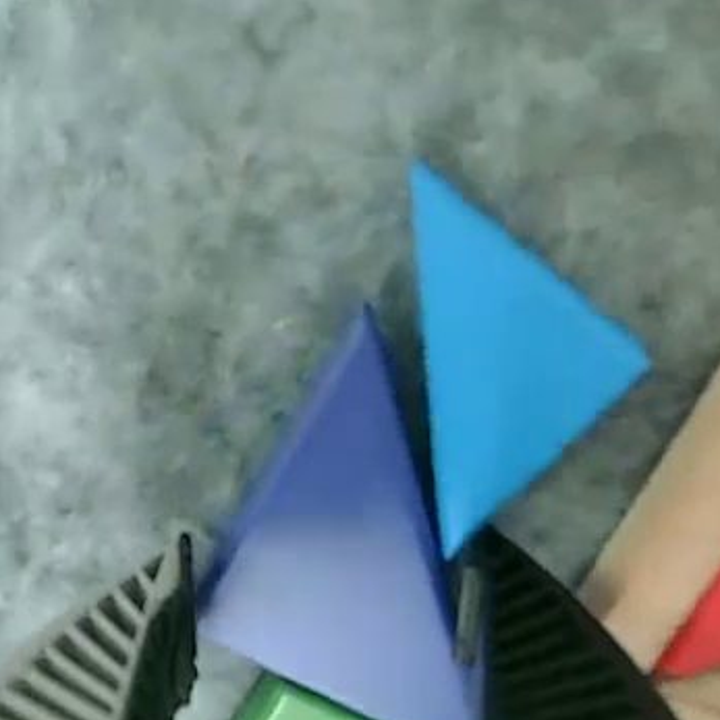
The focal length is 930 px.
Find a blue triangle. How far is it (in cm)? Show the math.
Location: (525, 360)
Endpoints: (426, 359), (637, 342)
Span in the image = sqrt((637 - 426)^2 + (359 - 342)^2) = 212 px
True span: about 2.4 cm
Depth = focal length * true span / span in the image = 930 * 2.4 / 212 = 10.5 cm
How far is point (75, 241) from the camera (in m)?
0.108
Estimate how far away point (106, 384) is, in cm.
11.5
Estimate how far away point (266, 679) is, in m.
0.129
